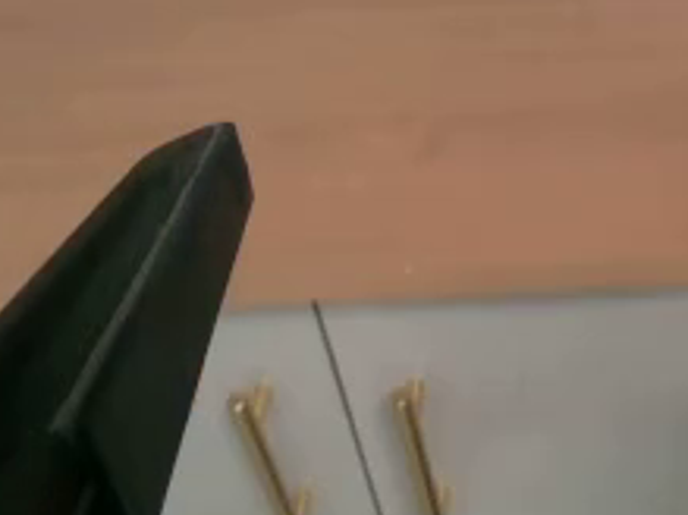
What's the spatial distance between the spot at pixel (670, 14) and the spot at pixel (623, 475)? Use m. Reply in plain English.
distance from the spot at pixel (670, 14) to the spot at pixel (623, 475) is roughly 0.260 m
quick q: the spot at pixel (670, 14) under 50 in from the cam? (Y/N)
Y
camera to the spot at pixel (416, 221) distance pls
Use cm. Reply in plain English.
The spot at pixel (416, 221) appears at a camera distance of 45.9 cm.
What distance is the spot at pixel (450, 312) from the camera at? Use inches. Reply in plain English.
The spot at pixel (450, 312) appears at a camera distance of 17.9 in.
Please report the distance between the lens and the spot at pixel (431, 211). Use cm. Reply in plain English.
The camera sees the spot at pixel (431, 211) at a depth of 46.0 cm.
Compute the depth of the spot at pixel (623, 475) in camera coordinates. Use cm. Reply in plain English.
Measured from the camera, the spot at pixel (623, 475) is 54.1 cm away.
